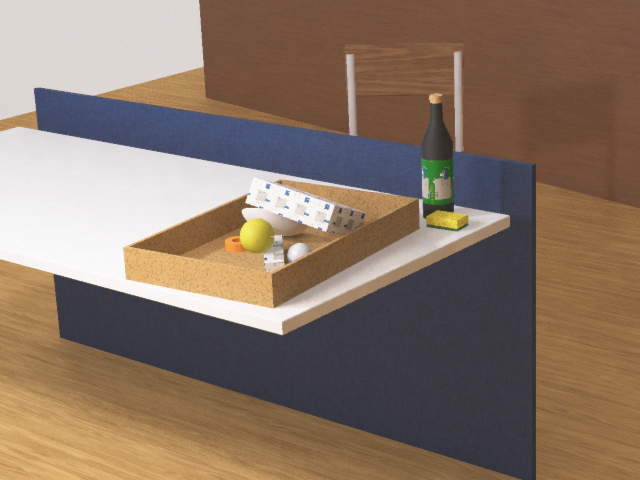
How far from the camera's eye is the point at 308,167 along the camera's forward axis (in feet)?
13.477

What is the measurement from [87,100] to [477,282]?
4.850 ft

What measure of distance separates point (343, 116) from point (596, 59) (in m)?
1.752

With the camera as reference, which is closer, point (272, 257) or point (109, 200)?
point (272, 257)

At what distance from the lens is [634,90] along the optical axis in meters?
6.024

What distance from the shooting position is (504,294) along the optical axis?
3793 mm

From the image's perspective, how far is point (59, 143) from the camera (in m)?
4.507

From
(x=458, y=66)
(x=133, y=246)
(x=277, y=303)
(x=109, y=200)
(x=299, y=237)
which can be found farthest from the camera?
(x=458, y=66)

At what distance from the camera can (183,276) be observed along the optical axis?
3.189 metres

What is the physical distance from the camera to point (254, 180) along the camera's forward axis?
3344 mm

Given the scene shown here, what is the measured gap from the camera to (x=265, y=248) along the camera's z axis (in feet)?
10.734

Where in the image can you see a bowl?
(275,221)

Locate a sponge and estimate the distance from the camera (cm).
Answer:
[447,220], 351.3 cm

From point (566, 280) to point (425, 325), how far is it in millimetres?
1498

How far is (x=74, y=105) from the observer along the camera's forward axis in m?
4.673

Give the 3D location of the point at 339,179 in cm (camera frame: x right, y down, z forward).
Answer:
(5.3, -16.4, 404.7)

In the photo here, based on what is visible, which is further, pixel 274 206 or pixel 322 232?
pixel 322 232

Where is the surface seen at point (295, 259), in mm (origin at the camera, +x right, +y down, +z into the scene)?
(-54, 43, 3267)

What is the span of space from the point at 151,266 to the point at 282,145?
1.004 meters
